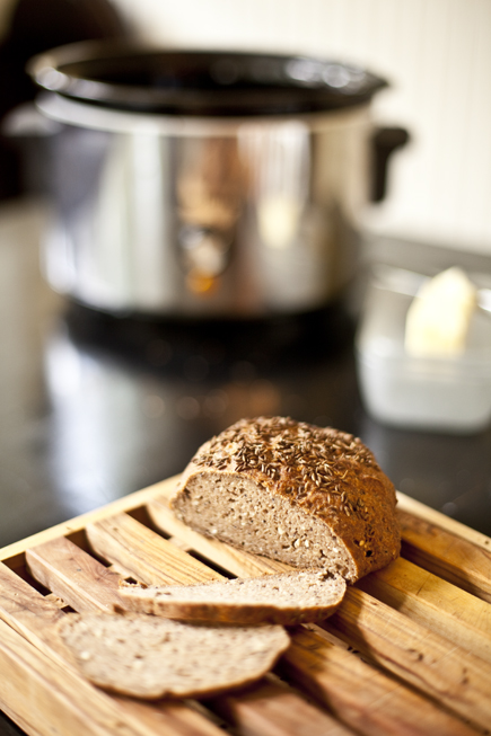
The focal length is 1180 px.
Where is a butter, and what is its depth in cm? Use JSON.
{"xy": [440, 316], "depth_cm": 90.5}
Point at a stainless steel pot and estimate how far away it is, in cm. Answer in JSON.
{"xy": [203, 179], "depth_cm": 95.2}
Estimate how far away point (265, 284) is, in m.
0.996
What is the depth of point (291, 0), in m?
1.391
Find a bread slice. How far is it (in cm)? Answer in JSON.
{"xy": [168, 654], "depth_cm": 65.4}
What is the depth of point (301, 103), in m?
0.940
